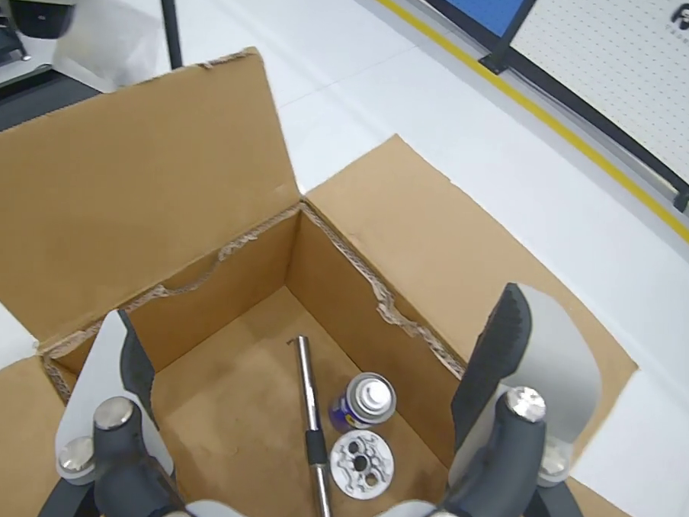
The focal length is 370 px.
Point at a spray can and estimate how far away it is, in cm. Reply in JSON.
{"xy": [366, 403], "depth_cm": 30.3}
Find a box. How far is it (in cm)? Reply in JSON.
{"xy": [157, 198], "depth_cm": 25.1}
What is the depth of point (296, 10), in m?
1.846
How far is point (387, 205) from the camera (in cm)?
32.4
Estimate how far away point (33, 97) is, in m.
0.777
